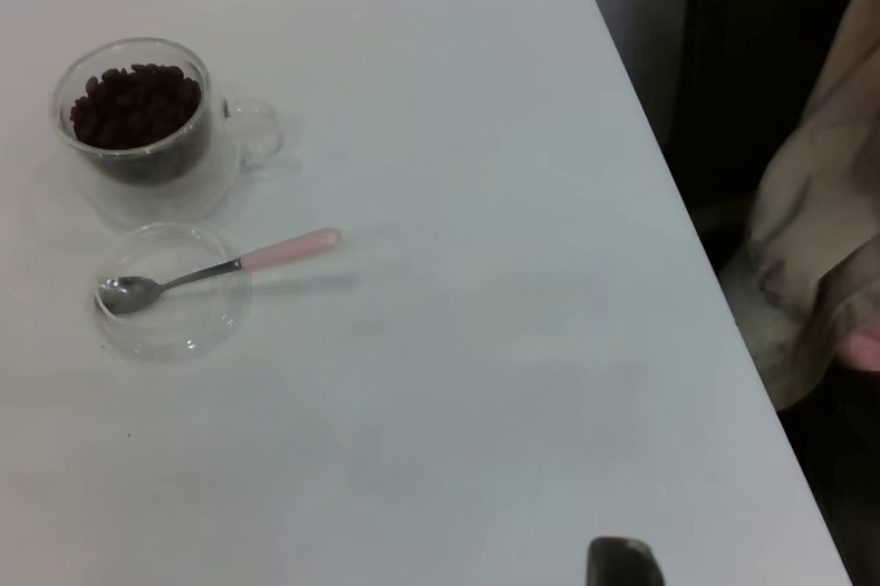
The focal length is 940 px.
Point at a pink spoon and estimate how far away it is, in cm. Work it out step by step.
Pixel: (126, 296)
Endpoints: (99, 301), (335, 245)
Span in pixels = √((335 − 99)² + (301 − 245)²) = 243 px
Actual span ≈ 14.2 cm
Distance = focal length × actual span / span in pixels = 940 × 14.2 / 243 = 54.9 cm
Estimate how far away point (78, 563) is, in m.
0.477
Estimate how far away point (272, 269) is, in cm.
56.5
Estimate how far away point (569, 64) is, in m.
0.641
